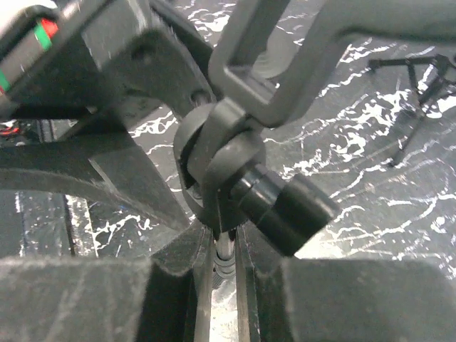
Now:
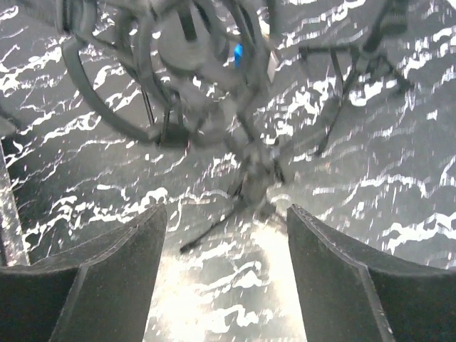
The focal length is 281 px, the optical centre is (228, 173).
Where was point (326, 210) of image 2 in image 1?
[403, 222]
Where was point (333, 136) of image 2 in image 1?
[409, 148]
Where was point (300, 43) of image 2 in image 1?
[368, 56]
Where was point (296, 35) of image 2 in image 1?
[364, 49]
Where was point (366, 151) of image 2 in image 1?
[444, 163]
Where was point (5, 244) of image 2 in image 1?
[74, 240]
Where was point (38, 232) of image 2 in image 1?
[108, 231]
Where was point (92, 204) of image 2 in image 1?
hidden
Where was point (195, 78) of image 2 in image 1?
hidden
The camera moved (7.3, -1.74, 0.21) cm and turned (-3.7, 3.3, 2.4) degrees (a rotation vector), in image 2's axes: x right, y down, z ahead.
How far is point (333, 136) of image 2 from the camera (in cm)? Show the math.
Same point in image 1: (409, 148)
Lens distortion: small
Corrected for the turn = (409, 148) rotated by (3.7, -3.3, -2.4) degrees = (387, 124)
Disparity in x = 387 − 333 = 54 px
Pixels from centre = 387 − 228 = 159 px
Depth = (focal length × move right − pixels from centre × move ahead) ÷ disparity = (281 × 7.3 − 159 × 0.21) ÷ 54 = (2051.3 − 33.39) ÷ 54 = 2017.91 ÷ 54 = 37.4 cm
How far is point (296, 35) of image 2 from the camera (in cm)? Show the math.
Same point in image 1: (364, 49)
Lens distortion: small
Corrected for the turn = (364, 49) rotated by (3.7, -3.3, -2.4) degrees = (343, 25)
Disparity in x = 343 − 296 = 47 px
Pixels from centre = 343 − 228 = 115 px
Depth = (focal length × move right − pixels from centre × move ahead) ÷ disparity = (281 × 7.3 − 115 × 0.21) ÷ 47 = (2051.3 − 24.15) ÷ 47 = 2027.15 ÷ 47 = 43.1 cm
